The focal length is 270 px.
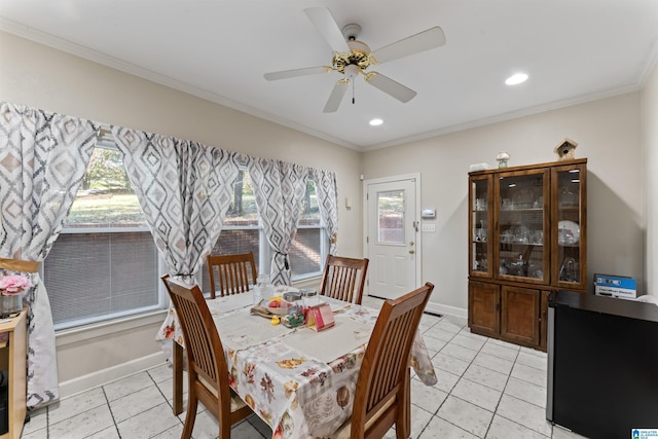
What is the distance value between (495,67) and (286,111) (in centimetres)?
216

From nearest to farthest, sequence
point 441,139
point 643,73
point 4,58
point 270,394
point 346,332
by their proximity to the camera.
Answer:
point 270,394
point 346,332
point 4,58
point 643,73
point 441,139

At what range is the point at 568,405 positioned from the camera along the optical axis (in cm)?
178

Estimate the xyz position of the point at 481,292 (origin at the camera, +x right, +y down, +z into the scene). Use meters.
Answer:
(1.81, 0.87, 3.26)

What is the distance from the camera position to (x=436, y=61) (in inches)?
88.8

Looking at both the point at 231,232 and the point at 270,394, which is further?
the point at 231,232

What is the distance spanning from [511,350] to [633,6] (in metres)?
2.93

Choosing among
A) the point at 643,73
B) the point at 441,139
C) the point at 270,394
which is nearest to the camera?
the point at 270,394

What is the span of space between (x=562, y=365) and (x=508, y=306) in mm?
1353

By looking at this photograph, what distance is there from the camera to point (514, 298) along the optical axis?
9.91 ft

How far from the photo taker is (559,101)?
2996 millimetres

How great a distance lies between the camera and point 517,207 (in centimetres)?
312

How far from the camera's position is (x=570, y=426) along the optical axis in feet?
5.80

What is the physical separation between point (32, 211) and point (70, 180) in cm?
30

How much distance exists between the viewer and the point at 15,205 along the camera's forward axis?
6.06 feet

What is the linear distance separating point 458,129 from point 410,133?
643mm

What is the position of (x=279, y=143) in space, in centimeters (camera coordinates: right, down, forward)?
(-65, -99, 358)

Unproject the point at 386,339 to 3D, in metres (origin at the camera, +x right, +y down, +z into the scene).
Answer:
(0.23, 0.49, 1.12)

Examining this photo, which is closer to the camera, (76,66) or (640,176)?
(76,66)

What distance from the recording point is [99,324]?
223 cm

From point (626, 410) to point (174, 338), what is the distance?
9.14 feet

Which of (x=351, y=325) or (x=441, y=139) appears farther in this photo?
(x=441, y=139)

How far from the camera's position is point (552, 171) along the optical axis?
9.20ft
